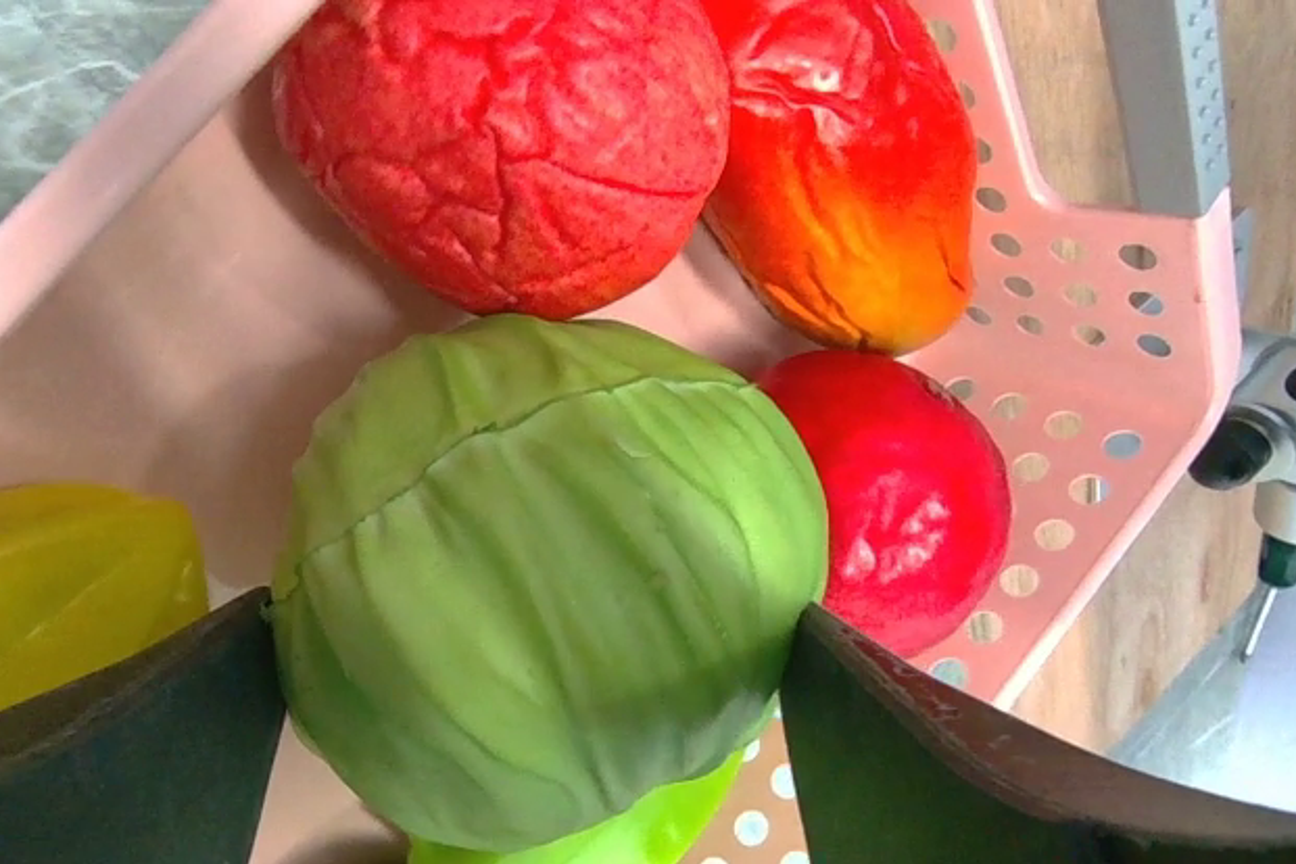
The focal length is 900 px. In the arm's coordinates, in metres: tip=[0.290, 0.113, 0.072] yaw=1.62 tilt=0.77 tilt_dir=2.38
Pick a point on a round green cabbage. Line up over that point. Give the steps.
Round green cabbage: pixel (554, 564)
Going straight down, the gripper lands at: (536, 612)
Gap right in the image: about -0.015 m
Gap up in the image: about 0.024 m
Image right, in the arm's axes = (cos(yaw), sin(yaw)) = (cos(1.62), sin(1.62)) = (-0.049, 0.999)
Image up, in the arm's axes = (-sin(yaw), cos(yaw)) = (-0.999, -0.049)
Move = gap right * image right + gap up * image up = -0.015 * (-0.049, 0.999) + 0.024 * (-0.999, -0.049) = (-0.023, -0.016) m
Target = tip + move = (0.290, 0.113) + (-0.023, -0.016) = (0.267, 0.097) m
Distance to move = sqrt((-0.023)^2 + (-0.016)^2) = 0.028 m
Lined up before the move (within 0.02 m)? 0.028 >= 0.02, so no
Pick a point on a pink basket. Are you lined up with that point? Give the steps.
Pink basket: pixel (142, 376)
Going straight down, the gripper lands at: (536, 612)
Gap right in the image: about -0.044 m
Gap up in the image: about 0.034 m
Image right, in the arm's axes = (cos(yaw), sin(yaw)) = (cos(1.62), sin(1.62)) = (-0.049, 0.999)
Image up, in the arm's axes = (-sin(yaw), cos(yaw)) = (-0.999, -0.049)
Move = gap right * image right + gap up * image up = -0.044 * (-0.049, 0.999) + 0.034 * (-0.999, -0.049) = (-0.032, -0.046) m
Target = tip + move = (0.290, 0.113) + (-0.032, -0.046) = (0.258, 0.067) m
Distance to move = sqrt((-0.032)^2 + (-0.046)^2) = 0.056 m
Lined up (within 0.02 m)? 0.056 >= 0.02, so no
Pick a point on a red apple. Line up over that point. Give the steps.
Red apple: pixel (904, 453)
Going straight down, the gripper lands at: (536, 612)
Gap right in the image: about 0.085 m
Gap up in the image: about 0.014 m
Image right, in the arm's axes = (cos(yaw), sin(yaw)) = (cos(1.62), sin(1.62)) = (-0.049, 0.999)
Image up, in the arm's axes = (-sin(yaw), cos(yaw)) = (-0.999, -0.049)
Move = gap right * image right + gap up * image up = 0.085 * (-0.049, 0.999) + 0.014 * (-0.999, -0.049) = (-0.018, 0.084) m
Target = tip + move = (0.290, 0.113) + (-0.018, 0.084) = (0.272, 0.197) m
Distance to move = sqrt((-0.018)^2 + 0.084^2) = 0.086 m
Lined up before the move (within 0.02 m)? 0.086 >= 0.02, so no
